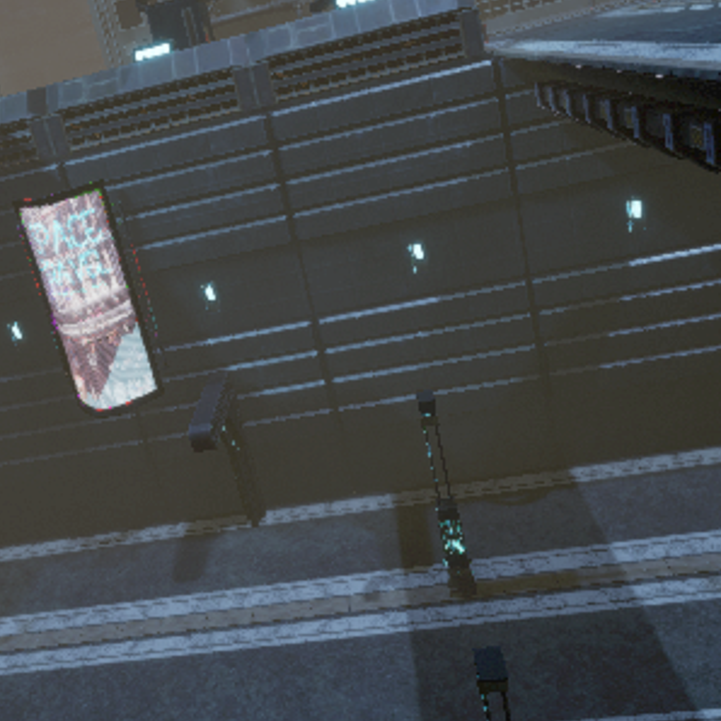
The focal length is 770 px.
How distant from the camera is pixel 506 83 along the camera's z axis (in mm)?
19904

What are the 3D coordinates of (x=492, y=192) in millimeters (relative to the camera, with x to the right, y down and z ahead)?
(3364, -4568, 21009)

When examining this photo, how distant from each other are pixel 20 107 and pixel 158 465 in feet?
38.4

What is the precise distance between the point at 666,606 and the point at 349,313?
10.1m

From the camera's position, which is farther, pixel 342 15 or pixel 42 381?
pixel 42 381

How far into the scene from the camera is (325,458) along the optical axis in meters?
24.3

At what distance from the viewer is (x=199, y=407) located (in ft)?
67.8

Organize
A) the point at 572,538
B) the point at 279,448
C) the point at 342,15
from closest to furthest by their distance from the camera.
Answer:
1. the point at 342,15
2. the point at 572,538
3. the point at 279,448

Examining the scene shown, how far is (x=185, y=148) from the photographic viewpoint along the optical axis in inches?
795

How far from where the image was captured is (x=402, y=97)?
1993 cm

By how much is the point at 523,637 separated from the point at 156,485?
11.8m

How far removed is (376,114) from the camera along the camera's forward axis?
790 inches

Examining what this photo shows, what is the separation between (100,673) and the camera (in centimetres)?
1943

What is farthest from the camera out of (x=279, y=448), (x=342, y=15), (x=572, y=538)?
(x=279, y=448)

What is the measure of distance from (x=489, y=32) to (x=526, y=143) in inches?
489

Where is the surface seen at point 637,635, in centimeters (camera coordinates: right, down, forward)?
(563, 565, 1838)

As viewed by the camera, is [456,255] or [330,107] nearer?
[330,107]

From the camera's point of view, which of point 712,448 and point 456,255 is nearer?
point 456,255

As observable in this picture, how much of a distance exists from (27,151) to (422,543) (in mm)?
15592

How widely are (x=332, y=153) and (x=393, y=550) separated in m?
10.9

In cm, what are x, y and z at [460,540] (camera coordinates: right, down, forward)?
(222, 418, 1983)

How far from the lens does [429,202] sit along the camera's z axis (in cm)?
2105

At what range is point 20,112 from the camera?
20129 millimetres
